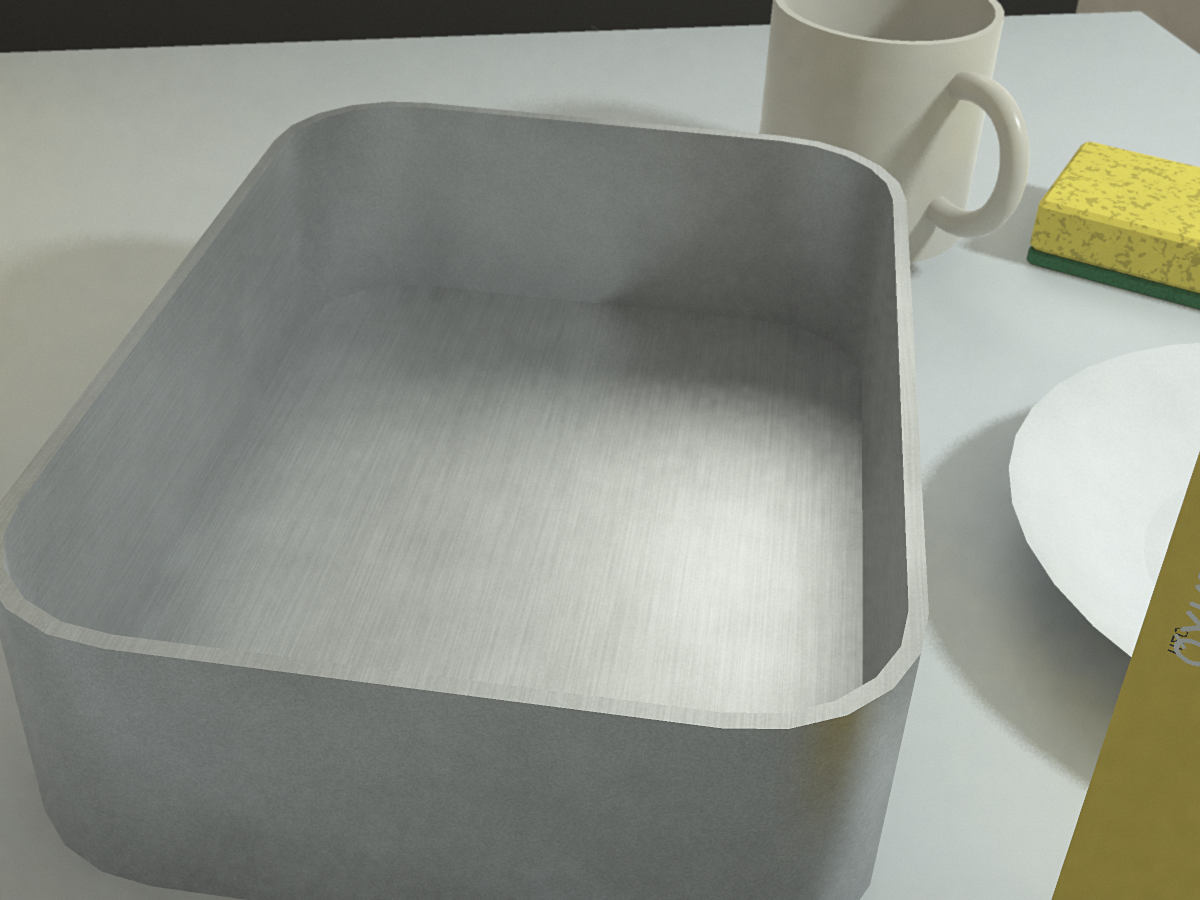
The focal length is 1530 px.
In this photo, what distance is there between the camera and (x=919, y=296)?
0.55 meters

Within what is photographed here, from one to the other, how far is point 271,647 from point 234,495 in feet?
0.22

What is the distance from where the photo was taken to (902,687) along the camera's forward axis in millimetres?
295

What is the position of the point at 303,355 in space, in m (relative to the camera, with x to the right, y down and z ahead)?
(-0.097, -0.031, 0.500)

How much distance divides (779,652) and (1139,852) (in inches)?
6.25

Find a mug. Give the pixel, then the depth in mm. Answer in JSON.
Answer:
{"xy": [902, 102], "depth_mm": 534}

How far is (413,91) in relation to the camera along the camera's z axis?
0.69 m

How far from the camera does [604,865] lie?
306 mm

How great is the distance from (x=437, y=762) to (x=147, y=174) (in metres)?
0.39

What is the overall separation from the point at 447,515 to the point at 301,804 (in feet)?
0.45

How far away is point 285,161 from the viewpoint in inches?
18.79

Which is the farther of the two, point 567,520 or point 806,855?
point 567,520

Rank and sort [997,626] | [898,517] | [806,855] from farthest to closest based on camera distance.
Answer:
[997,626]
[898,517]
[806,855]

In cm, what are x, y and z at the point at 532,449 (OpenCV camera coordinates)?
(-2.0, 0.0, 46.3)

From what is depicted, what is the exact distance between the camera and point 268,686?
29.0cm

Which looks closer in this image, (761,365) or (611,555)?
(611,555)

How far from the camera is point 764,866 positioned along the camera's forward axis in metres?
0.30

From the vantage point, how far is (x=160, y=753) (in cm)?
30.5
